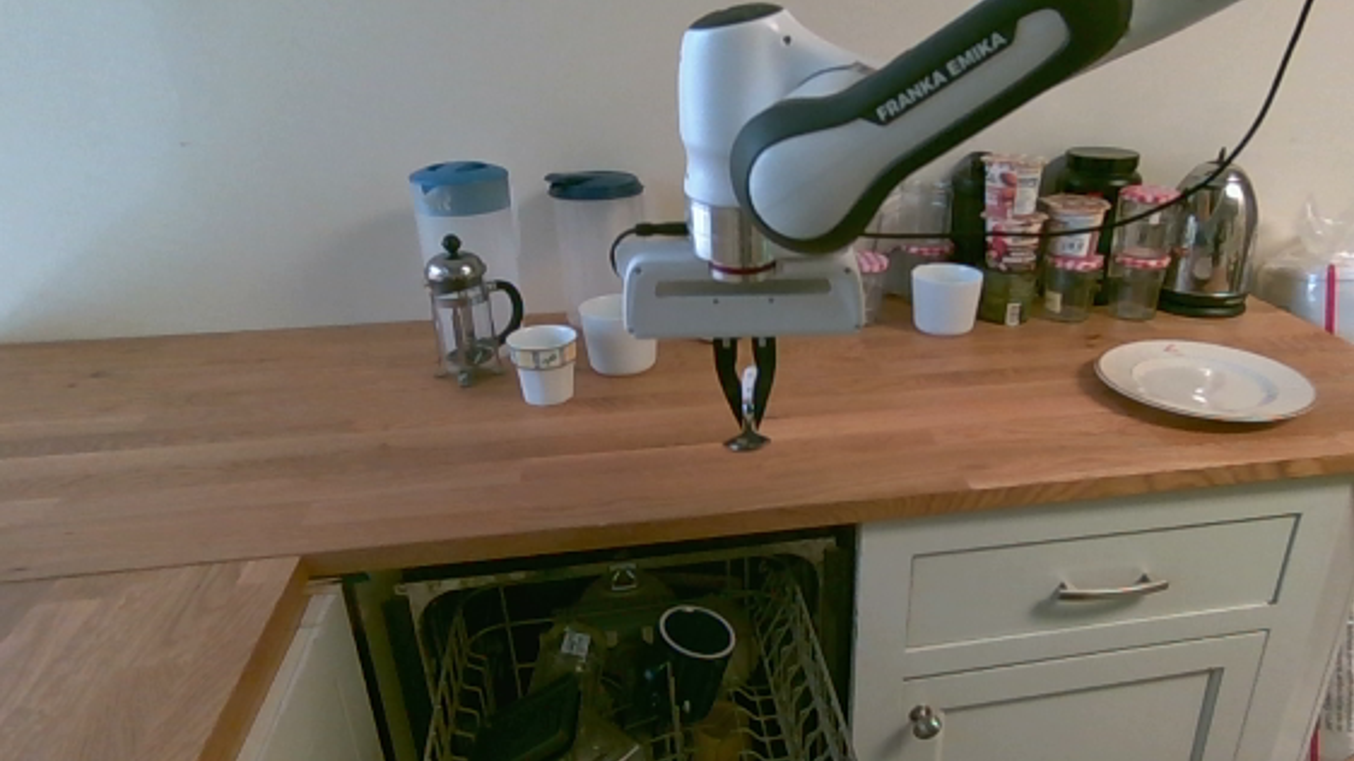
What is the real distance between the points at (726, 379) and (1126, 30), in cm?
42.4
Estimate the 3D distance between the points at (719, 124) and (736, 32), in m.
0.062
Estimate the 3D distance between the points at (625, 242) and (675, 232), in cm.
4.2
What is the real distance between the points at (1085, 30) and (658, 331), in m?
0.408
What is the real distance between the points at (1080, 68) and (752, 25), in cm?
22.5
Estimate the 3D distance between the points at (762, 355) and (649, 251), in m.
0.131
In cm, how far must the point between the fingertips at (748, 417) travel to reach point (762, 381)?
4.8
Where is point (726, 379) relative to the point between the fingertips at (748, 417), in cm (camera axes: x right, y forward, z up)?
-1.8, -3.6, 3.3
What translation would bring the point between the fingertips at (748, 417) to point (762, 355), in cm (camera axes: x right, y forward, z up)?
1.3, -4.9, 5.3
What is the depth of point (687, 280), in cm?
77.9
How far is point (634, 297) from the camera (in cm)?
78.4
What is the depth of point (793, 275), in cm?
77.7
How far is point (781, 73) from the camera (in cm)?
67.0
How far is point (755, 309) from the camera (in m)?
0.791
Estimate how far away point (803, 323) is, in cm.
79.8
